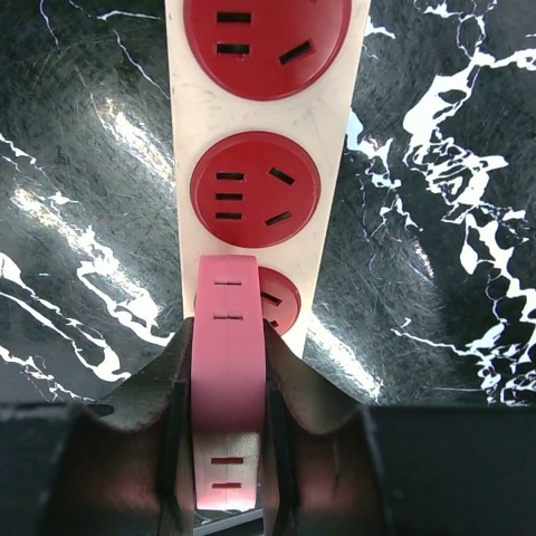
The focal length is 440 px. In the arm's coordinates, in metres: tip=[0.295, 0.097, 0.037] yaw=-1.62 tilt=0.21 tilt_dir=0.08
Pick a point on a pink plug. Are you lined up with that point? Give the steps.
Pink plug: at (228, 296)
Going straight down, the gripper lands at: (226, 329)
Error right in the picture ~ 0.002 m
Error up in the picture ~ 0.026 m
Picture right, in the arm's axes = (cos(yaw), sin(yaw)) = (cos(-1.62), sin(-1.62)) = (-0.049, -0.999)
Picture up, in the arm's axes = (-sin(yaw), cos(yaw)) = (0.999, -0.049)
Move = error right * picture right + error up * picture up = 0.002 * (-0.049, -0.999) + 0.026 * (0.999, -0.049) = (0.026, -0.003) m
Target = tip + move = (0.295, 0.097) + (0.026, -0.003) = (0.321, 0.094) m
Length of the move = sqrt(0.026**2 + (-0.003)**2) = 0.026 m
Lined up (within 0.02 m)? 0.026 >= 0.02, so no
